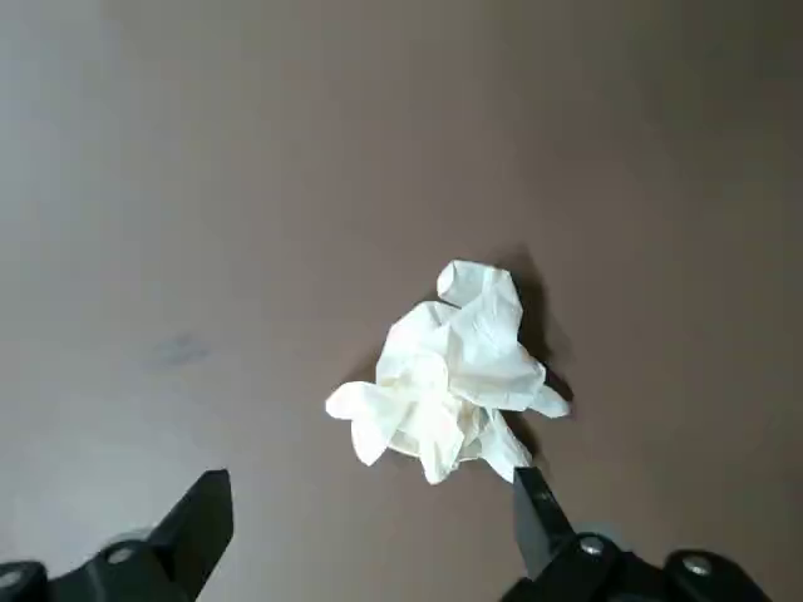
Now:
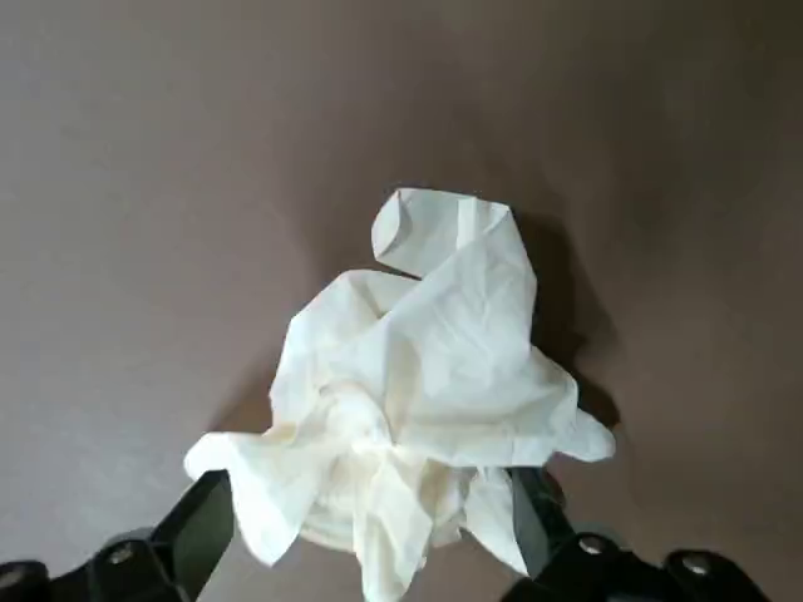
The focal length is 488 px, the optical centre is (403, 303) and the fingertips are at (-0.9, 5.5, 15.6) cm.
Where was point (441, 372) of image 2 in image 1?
[471, 355]
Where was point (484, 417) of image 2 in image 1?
[494, 380]
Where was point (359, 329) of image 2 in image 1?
[431, 329]
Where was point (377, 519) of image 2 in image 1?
[433, 434]
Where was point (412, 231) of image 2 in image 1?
[459, 282]
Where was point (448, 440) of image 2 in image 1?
[475, 390]
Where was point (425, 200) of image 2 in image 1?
[467, 266]
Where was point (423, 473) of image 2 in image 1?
[458, 412]
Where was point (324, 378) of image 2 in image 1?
[415, 350]
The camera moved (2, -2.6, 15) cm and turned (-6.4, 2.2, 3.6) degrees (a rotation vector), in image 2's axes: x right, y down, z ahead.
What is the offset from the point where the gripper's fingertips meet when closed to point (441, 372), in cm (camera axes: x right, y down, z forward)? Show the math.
In image 1: (471, 355)
Lens distortion: small
Without the rotation = (471, 355) rotated by (6.4, -2.2, -3.6) degrees = (453, 296)
Disparity in y = 296 - 372 = -76 px
Pixels from centre = 296 - 303 = -7 px
Depth = (focal length × move down - pixels from centre × move ahead) / disparity = (488 × (-2.6) - (-7) × 15) / (-76) = (-1268.8 - (-105)) / (-76) = -1163.8 / (-76) = 15.3 cm
Right of the camera = (x - centre x) × depth / focal length = (441 - 403) × 15.3 / 488 = 1.2 cm
Down from the camera = (y - centre y) × depth / focal length = (372 - 303) × 15.3 / 488 = 2.2 cm
Offset = (right, down, depth) - fingertips = (1.2, 2.2, 15.3) - (-0.9, 5.5, 15.6) = (2.1, -3.3, -0.3) cm
If I closed now, would that point be between the fingertips? no
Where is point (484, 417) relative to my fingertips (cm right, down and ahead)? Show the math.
In image 1: (494, 380)
Lens distortion: small
Without the rotation = (494, 380) rotated by (6.4, -2.2, -3.6) degrees = (477, 319)
Disparity in y = 319 - 417 = -98 px
Pixels from centre = 319 - 303 = 16 px
Depth = (focal length × move down - pixels from centre × move ahead) / disparity = (488 × (-2.6) - 16 × 15) / (-98) = (-1268.8 - 240) / (-98) = -1508.8 / (-98) = 15.4 cm
Right of the camera = (x - centre x) × depth / focal length = (484 - 403) × 15.4 / 488 = 2.6 cm
Down from the camera = (y - centre y) × depth / focal length = (417 - 303) × 15.4 / 488 = 3.6 cm
Offset = (right, down, depth) - fingertips = (2.6, 3.6, 15.4) - (-0.9, 5.5, 15.6) = (3.5, -1.9, -0.2) cm
If I closed now, would that point be between the fingertips? no
